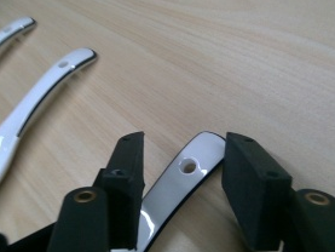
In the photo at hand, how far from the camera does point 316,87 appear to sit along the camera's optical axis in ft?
0.376

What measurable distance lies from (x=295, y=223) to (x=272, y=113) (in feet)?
0.207

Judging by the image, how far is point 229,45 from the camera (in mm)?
138

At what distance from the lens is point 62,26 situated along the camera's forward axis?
0.637 feet

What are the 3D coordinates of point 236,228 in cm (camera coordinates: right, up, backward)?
(2.7, -4.0, -10.2)

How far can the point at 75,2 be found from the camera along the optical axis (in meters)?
0.201

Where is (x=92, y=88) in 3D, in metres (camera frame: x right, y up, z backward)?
(-0.045, 0.022, -0.157)

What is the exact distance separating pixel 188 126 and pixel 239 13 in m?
0.070

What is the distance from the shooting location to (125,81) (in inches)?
5.95

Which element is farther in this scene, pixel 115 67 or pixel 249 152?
pixel 115 67

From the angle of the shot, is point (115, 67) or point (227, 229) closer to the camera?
point (227, 229)

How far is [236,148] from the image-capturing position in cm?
8.3

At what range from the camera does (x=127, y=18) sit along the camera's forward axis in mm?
173

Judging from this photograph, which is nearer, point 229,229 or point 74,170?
point 229,229

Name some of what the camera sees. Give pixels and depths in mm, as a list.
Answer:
- glossy white ceramic soup spoon [170, 190]: 105 mm

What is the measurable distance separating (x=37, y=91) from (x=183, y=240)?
11.7cm

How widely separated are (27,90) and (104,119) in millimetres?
72

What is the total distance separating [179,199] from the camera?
10.3 cm
